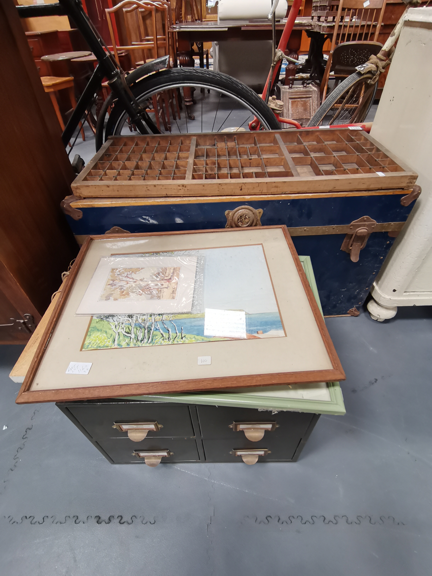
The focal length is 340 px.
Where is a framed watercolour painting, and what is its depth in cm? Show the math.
Pixel: (210, 334)
Edge pixels: (44, 334), (316, 304)
Apparent size = sqrt((316 - 44)**2 + (334 - 304)**2) = 274 px
Real size ~ 46.2 cm
Distance from the camera = focal length * real size / apparent size = 340 * 46.2 / 274 = 57.3 cm
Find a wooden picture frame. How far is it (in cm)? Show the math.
Pixel: (193, 382)
Edge pixels: (36, 354), (326, 329)
Apparent size = sqrt((326 - 36)**2 + (354 - 329)**2) = 291 px
Real size ~ 42.5 cm
Distance from the camera = focal length * real size / apparent size = 340 * 42.5 / 291 = 49.7 cm
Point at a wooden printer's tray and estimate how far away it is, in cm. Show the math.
Pixel: (242, 165)
Edge pixels: (79, 174), (408, 167)
Apparent size = sqrt((408 - 79)**2 + (174 - 167)**2) = 329 px
Real size ~ 78.6 cm
Distance from the camera = focal length * real size / apparent size = 340 * 78.6 / 329 = 81.2 cm
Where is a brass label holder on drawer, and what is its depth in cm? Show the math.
Pixel: (137, 429)
Edge pixels: (112, 427), (162, 427)
Apparent size = 162 - 112 = 50 px
Real size ~ 9.1 cm
Distance from the camera = focal length * real size / apparent size = 340 * 9.1 / 50 = 61.9 cm
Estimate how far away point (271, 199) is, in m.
0.75
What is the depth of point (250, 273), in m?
0.66
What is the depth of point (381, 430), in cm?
77.4
